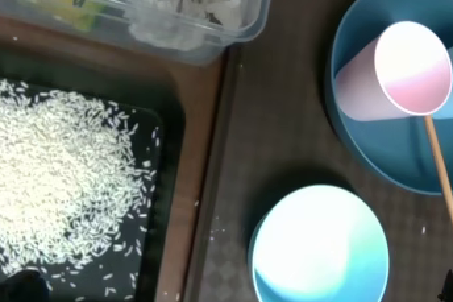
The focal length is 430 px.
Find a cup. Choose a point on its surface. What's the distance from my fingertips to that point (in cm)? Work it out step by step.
Where the fingertips would meet: at (239, 292), depth ≈ 9.5 cm
Cup: at (379, 85), depth ≈ 32.9 cm
Ahead = object depth − fingertip depth = 32.9 − 9.5 = 23.4 cm
Right of the fingertips ≈ 10.5 cm
Down from the fingertips ≈ -7.6 cm
Total distance = √(ahead² + right² + down²) = √(23.4² + 10.5² + (-7.6)²) = 26.8 cm
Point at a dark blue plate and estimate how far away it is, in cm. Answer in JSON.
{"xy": [389, 141], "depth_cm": 42.1}
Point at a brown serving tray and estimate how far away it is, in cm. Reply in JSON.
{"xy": [281, 152], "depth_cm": 38.5}
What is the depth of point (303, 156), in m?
0.391
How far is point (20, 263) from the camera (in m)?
0.307
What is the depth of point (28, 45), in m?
0.333
